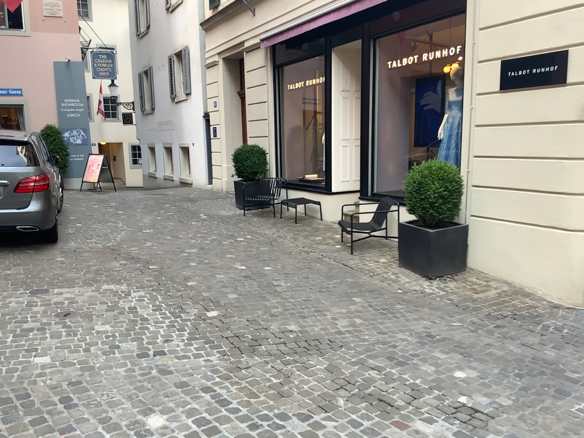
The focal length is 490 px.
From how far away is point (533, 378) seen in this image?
3.53 metres

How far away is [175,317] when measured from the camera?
4.27 metres

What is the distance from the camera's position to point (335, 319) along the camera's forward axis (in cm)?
451

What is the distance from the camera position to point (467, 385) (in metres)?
3.33

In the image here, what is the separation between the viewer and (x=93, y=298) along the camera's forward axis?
4617mm

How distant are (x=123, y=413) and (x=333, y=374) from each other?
4.56 feet

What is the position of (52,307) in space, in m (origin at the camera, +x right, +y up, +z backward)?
(-2.07, -0.78, -4.30)

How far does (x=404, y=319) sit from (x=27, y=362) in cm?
318

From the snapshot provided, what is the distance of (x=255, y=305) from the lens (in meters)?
4.73

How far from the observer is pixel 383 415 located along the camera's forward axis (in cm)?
285

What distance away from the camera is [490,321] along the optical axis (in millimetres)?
4816

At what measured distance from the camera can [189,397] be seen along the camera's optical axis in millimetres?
2895

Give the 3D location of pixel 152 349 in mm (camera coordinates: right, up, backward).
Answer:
(-981, -949, -3562)

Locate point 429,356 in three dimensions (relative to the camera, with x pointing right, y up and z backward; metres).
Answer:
(1.11, -1.07, -3.81)
